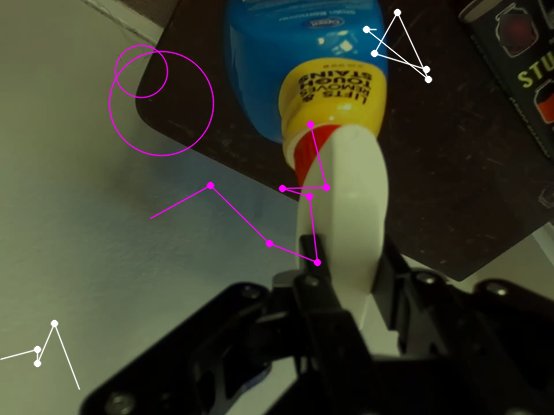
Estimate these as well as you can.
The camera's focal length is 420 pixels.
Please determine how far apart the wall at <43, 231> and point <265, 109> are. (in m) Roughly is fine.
Approx. 0.43 m
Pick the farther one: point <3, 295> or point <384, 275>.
Point <3, 295>
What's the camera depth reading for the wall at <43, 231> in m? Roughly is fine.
Approx. 0.55 m
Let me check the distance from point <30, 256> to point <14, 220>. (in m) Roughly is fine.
Approx. 0.06 m
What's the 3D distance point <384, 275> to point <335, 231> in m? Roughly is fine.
Approx. 0.02 m
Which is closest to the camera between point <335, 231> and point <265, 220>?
Point <335, 231>
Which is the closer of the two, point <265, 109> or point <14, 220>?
Point <265, 109>
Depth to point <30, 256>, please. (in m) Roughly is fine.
Approx. 0.52 m
